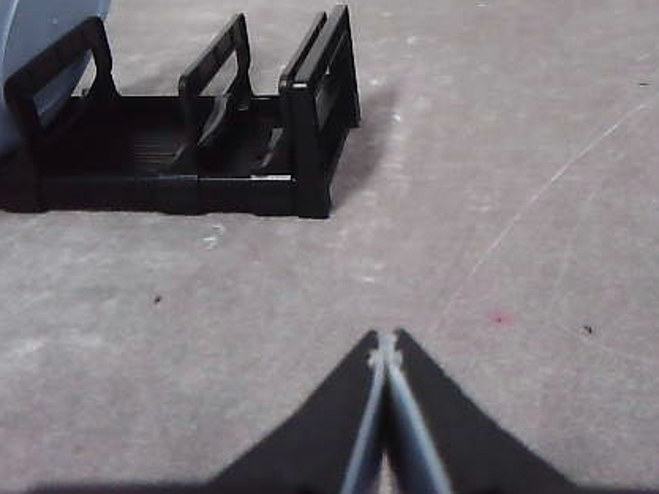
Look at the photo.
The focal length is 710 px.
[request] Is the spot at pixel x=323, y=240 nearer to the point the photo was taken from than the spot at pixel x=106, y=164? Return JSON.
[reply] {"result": true}
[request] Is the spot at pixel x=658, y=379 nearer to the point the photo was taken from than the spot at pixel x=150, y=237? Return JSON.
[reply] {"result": true}
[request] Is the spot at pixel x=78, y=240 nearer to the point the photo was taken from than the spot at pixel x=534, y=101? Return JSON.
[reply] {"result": true}
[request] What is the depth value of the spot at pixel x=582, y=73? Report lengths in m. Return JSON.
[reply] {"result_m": 0.494}
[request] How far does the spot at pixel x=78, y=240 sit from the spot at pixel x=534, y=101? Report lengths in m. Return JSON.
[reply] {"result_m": 0.297}
